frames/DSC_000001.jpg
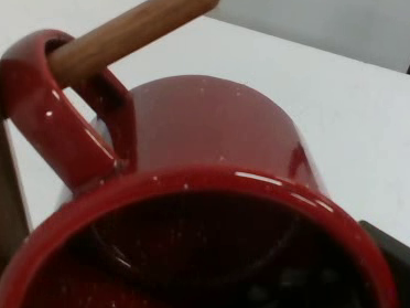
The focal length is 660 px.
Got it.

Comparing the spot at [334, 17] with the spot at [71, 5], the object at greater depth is the spot at [334, 17].
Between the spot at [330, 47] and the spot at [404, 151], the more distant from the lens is the spot at [330, 47].
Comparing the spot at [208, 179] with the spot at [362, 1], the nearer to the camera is the spot at [208, 179].
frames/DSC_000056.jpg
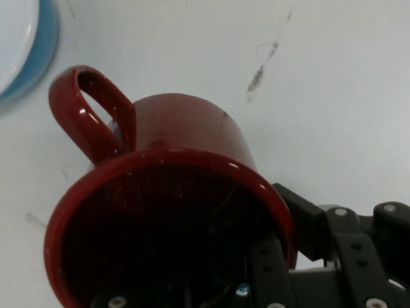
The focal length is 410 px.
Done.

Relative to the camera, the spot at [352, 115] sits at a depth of 0.310 metres.
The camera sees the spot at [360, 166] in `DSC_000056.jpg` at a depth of 0.312 metres.
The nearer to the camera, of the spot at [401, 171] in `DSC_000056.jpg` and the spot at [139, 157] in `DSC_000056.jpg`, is the spot at [139, 157] in `DSC_000056.jpg`.
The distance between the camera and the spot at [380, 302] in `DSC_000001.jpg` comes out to 0.151 metres.
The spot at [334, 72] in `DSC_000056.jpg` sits 0.310 metres from the camera.
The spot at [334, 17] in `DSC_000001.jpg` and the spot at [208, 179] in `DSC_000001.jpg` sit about 0.974 metres from each other.
